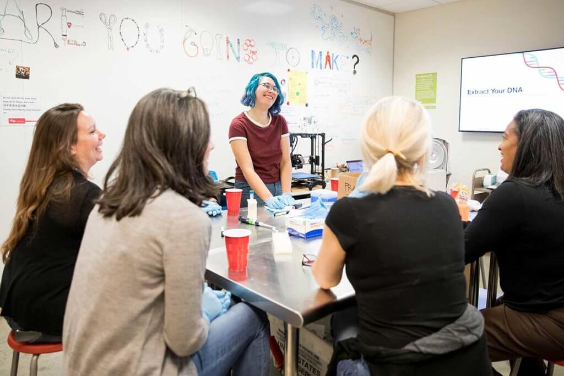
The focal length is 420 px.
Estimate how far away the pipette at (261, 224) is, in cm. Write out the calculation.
Opposite edges: (238, 218), (277, 229)
Actual span ≈ 19.1 cm
Span in the image = √((277 − 238)² + (229 − 218)²) = 41 px
Depth = focal length × actual span ÷ span in the image = 420 × 19.1 ÷ 41 = 195.7 cm
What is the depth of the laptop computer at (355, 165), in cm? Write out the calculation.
Opposite edges: (346, 165), (363, 165)
Actual span ≈ 17.0 cm
Span in the image = 363 − 346 = 17 px
Depth = focal length × actual span ÷ span in the image = 420 × 17.0 ÷ 17 = 420.0 cm
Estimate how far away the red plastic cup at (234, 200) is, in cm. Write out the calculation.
Opposite edges: (233, 188), (233, 215)
Actual span ≈ 14.2 cm
Span in the image = 215 − 188 = 27 px
Depth = focal length × actual span ÷ span in the image = 420 × 14.2 ÷ 27 = 220.9 cm
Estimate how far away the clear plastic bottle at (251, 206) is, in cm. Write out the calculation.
Opposite edges: (252, 190), (252, 219)
Actual span ≈ 14.0 cm
Span in the image = 219 − 190 = 29 px
Depth = focal length × actual span ÷ span in the image = 420 × 14.0 ÷ 29 = 202.8 cm
